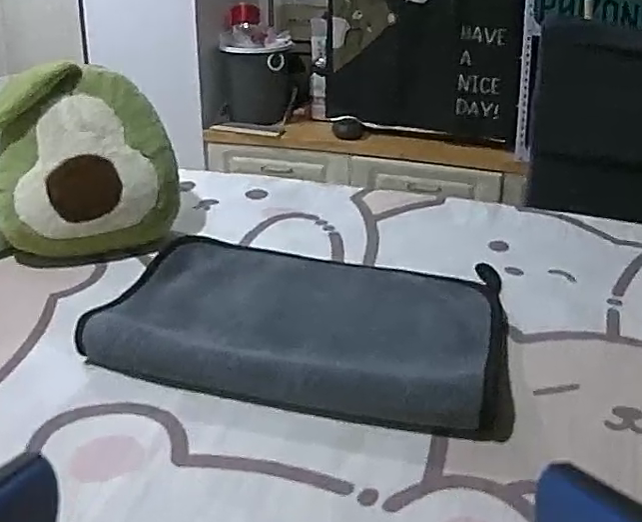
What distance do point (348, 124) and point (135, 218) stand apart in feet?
5.857

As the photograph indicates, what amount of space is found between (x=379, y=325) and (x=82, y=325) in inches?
8.75

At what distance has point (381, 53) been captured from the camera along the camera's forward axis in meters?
2.291

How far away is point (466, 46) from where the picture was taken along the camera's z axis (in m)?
2.190

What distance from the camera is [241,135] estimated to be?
2454mm

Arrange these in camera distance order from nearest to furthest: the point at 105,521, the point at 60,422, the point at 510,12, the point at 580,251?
the point at 105,521
the point at 60,422
the point at 580,251
the point at 510,12

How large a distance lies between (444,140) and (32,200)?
1.879 metres

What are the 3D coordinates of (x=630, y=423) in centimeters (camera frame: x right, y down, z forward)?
(21.4, 11.0, 47.2)

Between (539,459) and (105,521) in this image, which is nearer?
(105,521)

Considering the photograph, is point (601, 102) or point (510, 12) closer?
point (601, 102)

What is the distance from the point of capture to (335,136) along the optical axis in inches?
95.72

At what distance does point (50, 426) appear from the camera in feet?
1.551

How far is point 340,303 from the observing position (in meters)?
0.592

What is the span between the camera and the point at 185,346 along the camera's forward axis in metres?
0.512

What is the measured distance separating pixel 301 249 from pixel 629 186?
2.926 ft

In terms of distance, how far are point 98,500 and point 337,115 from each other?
2.127 metres

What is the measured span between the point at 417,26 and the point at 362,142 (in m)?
0.420

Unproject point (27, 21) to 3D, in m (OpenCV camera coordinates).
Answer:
(-1.058, -0.880, 2.458)

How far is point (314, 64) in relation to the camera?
252.8 centimetres

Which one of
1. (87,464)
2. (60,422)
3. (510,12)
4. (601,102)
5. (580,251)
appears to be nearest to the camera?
(87,464)

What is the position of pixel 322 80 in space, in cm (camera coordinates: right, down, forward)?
(0.8, -60.5, 244.9)

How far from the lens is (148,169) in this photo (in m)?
0.666

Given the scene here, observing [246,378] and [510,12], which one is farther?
[510,12]
